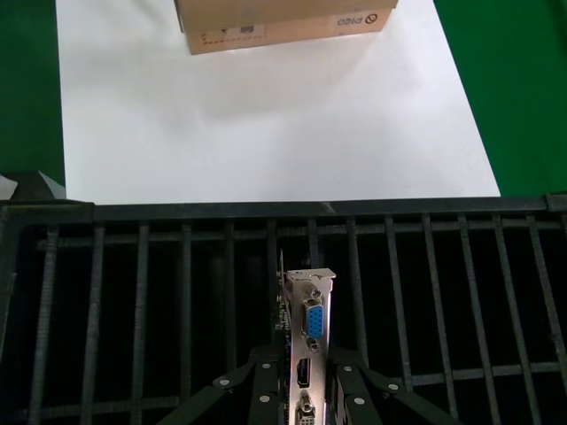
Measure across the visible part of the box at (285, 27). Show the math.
Real size ≈ 31.2 cm
Opposite edges: (182, 27), (383, 27)
Size in pixels = 383 − 182 = 201 px
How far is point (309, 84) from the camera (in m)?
0.530
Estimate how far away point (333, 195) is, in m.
0.490
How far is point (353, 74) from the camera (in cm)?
54.2
